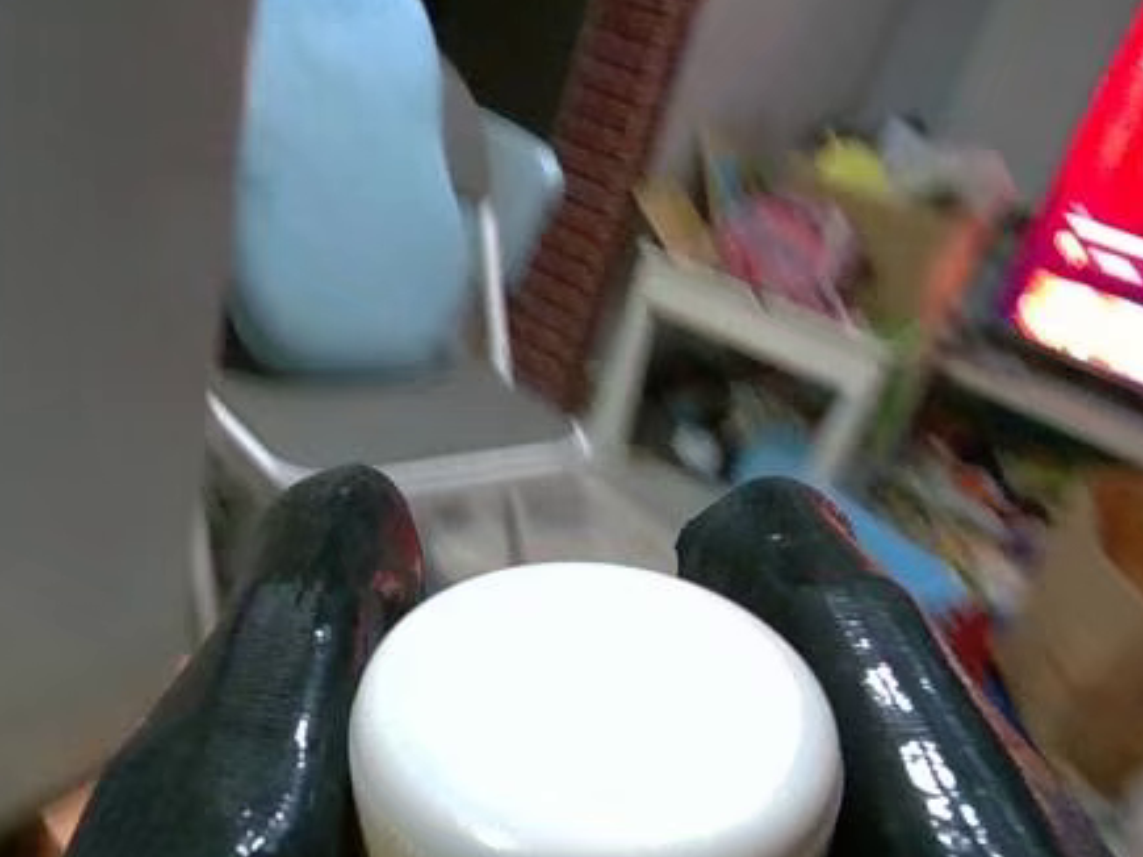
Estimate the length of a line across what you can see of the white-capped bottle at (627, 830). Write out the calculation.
Physical size ~ 2.6 cm
Opposite edges: (361, 830), (831, 830)
Apparent size = 831 - 361 = 470 px
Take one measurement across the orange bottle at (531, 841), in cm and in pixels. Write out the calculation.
Physical size ~ 2.6 cm
Opposite edges: (361, 837), (826, 848)
Apparent size = sqrt((826 - 361)**2 + (848 - 837)**2) = 465 px
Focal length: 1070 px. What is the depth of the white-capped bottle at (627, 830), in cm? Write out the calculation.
Distance = focal length * physical size / apparent size = 1070 * 2.6 / 470 = 5.9 cm
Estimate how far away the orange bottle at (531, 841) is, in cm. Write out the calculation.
Distance = focal length * physical size / apparent size = 1070 * 2.6 / 465 = 6.0 cm
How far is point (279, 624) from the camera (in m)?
0.07
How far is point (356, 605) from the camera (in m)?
0.07
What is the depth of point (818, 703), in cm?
6.4
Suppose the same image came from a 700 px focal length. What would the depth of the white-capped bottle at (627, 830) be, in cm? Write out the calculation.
Distance = focal length * physical size / apparent size = 700 * 2.6 / 470 = 3.9 cm
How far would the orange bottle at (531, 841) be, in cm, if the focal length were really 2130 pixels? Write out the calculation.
Distance = focal length * physical size / apparent size = 2130 * 2.6 / 465 = 11.9 cm
